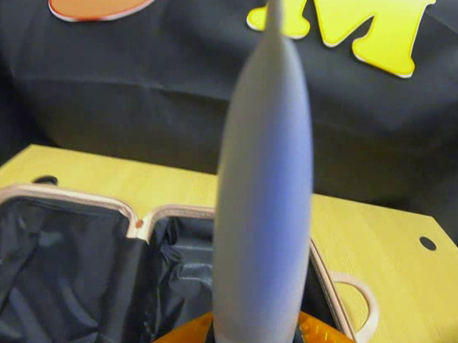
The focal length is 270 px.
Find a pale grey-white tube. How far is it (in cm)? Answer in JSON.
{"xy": [265, 157], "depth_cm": 6.9}
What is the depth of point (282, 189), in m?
0.07
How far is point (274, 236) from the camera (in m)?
0.07
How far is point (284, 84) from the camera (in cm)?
6.7
